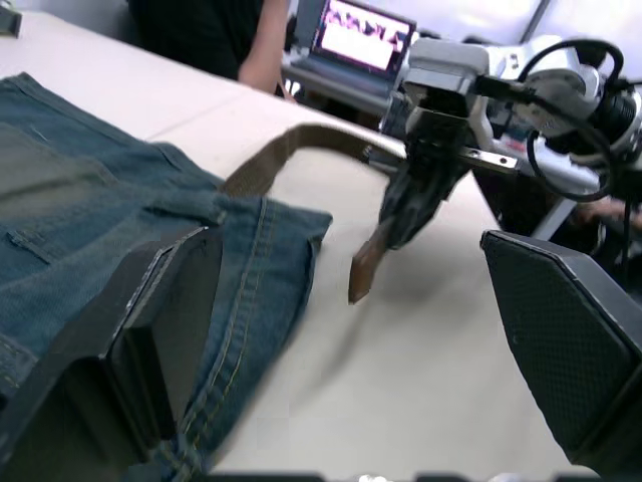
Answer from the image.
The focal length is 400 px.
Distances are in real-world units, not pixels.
[INFO] d(pixel (203, 168), pixel (112, 118)): 13.4 centimeters.
[INFO] pixel (143, 335) → pixel (546, 275) length: 7.2 centimeters.
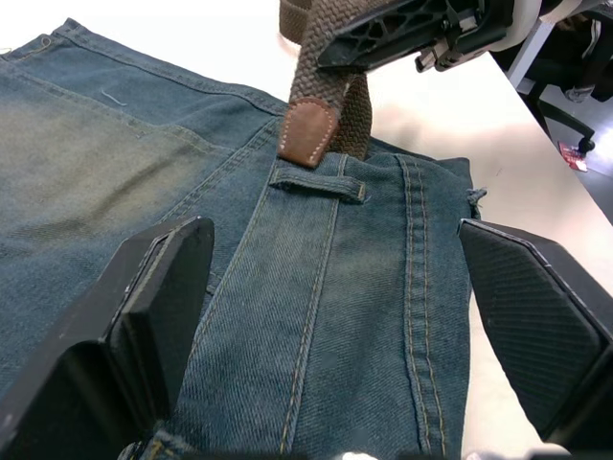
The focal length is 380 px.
[INFO] d(pixel (34, 88), pixel (345, 201)): 25.3 centimeters.
[INFO] pixel (207, 441) → pixel (87, 149) length: 20.1 centimeters.
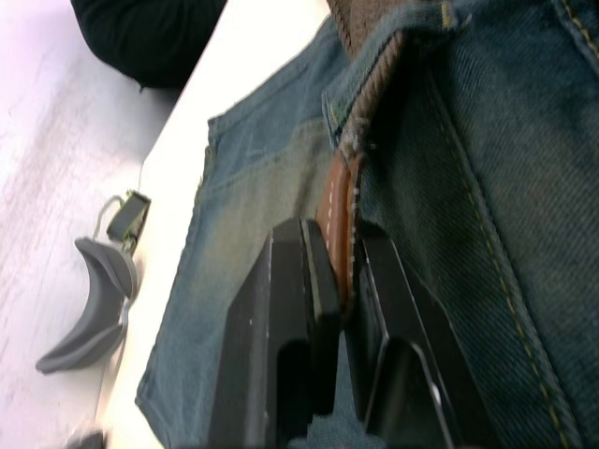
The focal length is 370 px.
[INFO] d(pixel (29, 125), pixel (28, 353)): 42.0 centimeters.
[INFO] pixel (309, 169) → pixel (133, 161) length: 68.0 centimeters.
